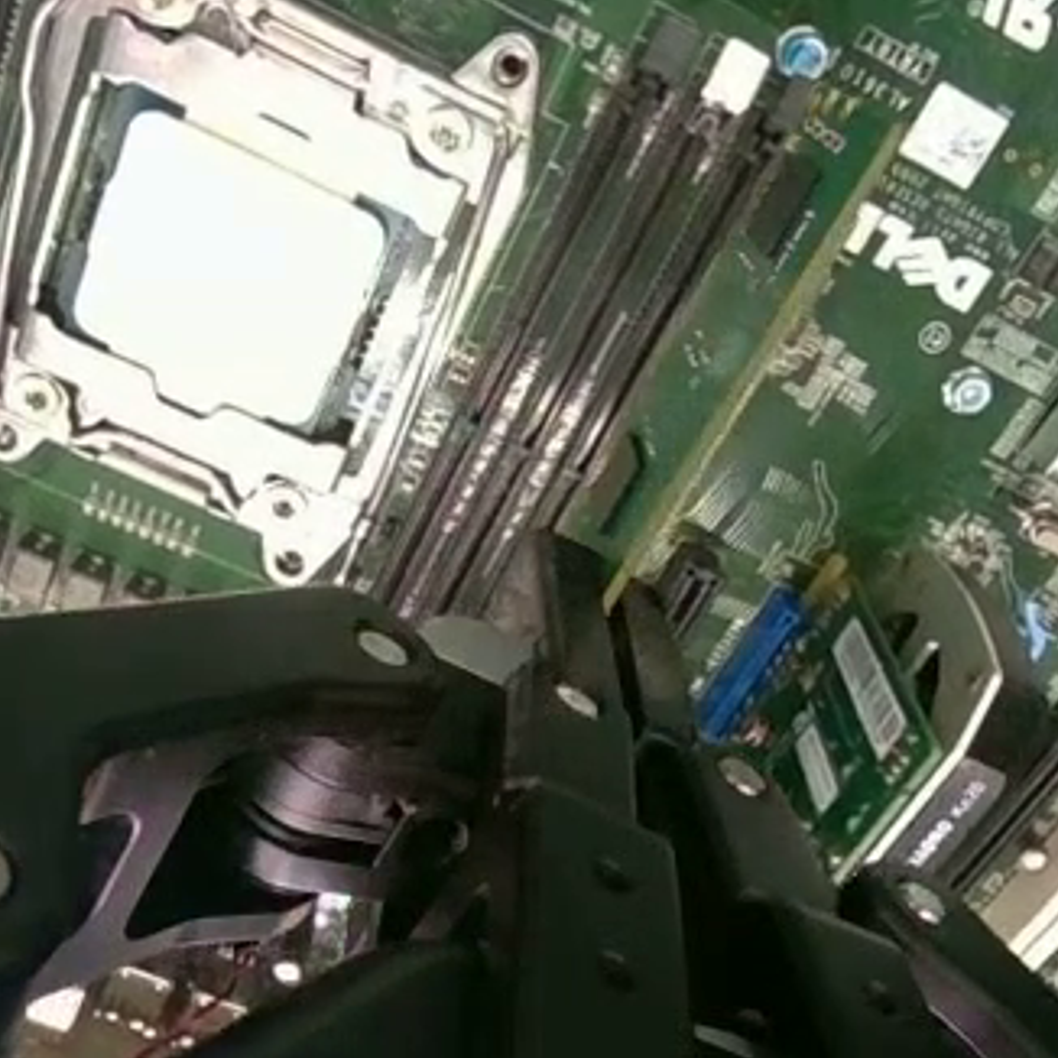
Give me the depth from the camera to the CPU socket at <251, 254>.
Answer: The depth at the CPU socket at <251, 254> is 20.7 cm.
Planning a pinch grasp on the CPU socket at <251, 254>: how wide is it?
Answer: In reality, the CPU socket at <251, 254> is 7.7 cm wide.
